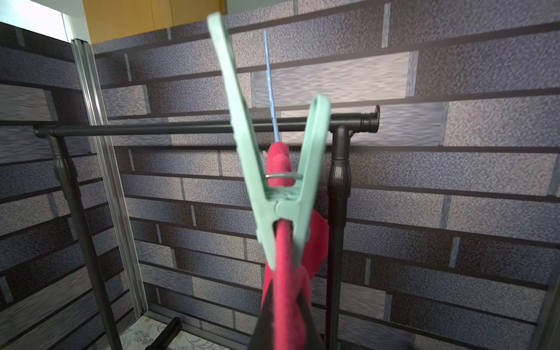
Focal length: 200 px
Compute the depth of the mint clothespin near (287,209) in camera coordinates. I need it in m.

Approximately 0.078 meters

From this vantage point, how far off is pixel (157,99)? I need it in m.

Approximately 0.594 meters

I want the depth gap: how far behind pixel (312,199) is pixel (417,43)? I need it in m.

Approximately 0.310 meters

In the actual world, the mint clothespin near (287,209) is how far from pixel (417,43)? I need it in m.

Approximately 0.482 meters

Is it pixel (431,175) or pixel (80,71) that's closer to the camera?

Pixel (431,175)

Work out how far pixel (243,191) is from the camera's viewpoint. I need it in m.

Approximately 0.580 meters

